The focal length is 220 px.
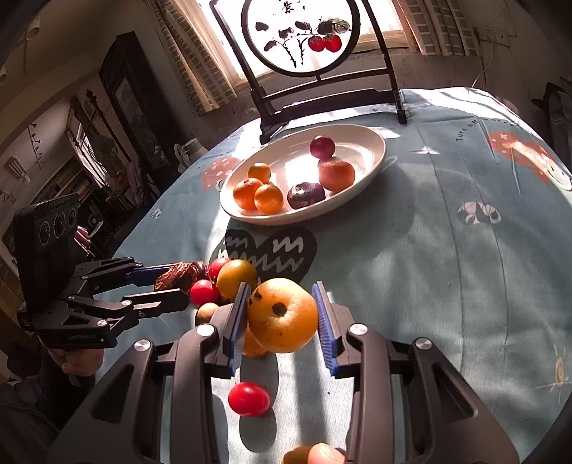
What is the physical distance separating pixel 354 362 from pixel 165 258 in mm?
349

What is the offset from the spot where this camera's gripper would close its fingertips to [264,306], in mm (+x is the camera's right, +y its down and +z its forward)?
(-10, -2, -30)

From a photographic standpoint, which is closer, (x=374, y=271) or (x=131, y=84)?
(x=374, y=271)

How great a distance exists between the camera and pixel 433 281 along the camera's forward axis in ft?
0.47

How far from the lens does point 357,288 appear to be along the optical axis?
0.568 ft

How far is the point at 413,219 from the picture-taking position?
0.631 ft

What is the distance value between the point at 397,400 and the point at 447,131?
38.1 cm

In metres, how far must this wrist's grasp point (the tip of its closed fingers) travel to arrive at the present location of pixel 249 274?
0.08

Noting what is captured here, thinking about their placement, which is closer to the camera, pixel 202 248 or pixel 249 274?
pixel 249 274

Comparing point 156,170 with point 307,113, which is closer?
point 307,113

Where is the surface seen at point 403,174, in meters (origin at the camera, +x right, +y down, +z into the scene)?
(0.154, -0.075, 0.245)

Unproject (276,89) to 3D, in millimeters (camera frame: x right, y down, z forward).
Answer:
(-38, -793, 1031)

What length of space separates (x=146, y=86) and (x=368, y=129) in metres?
1.72

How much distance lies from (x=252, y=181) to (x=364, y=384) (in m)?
0.28

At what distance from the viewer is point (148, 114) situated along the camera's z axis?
1.25m

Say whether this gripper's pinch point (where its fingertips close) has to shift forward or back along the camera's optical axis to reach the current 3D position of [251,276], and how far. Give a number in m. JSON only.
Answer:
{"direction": "forward", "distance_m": 0.076}

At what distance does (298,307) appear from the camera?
0.10m

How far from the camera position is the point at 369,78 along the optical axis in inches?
31.23

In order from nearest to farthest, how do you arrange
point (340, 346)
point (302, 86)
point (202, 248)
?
point (340, 346)
point (202, 248)
point (302, 86)

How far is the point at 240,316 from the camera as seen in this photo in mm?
91

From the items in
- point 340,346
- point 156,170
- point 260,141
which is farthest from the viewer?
point 156,170

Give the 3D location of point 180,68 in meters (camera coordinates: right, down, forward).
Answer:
(-0.585, -0.939, 0.887)

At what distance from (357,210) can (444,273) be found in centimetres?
12.2

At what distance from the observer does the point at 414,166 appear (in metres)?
0.24

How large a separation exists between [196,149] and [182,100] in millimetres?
624

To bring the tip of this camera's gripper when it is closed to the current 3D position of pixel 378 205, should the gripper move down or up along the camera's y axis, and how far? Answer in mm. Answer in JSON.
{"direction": "up", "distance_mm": 67}

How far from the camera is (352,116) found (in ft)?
1.52
